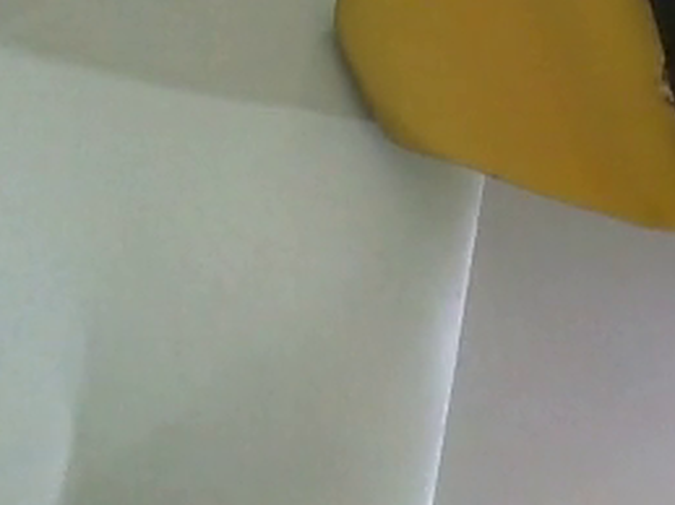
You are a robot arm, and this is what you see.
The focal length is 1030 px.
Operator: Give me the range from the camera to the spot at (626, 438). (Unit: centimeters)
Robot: About 12.1 centimeters from the camera.
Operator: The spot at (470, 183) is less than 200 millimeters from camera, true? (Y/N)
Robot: Y
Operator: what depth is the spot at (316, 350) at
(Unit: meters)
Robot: That's 0.105 meters.
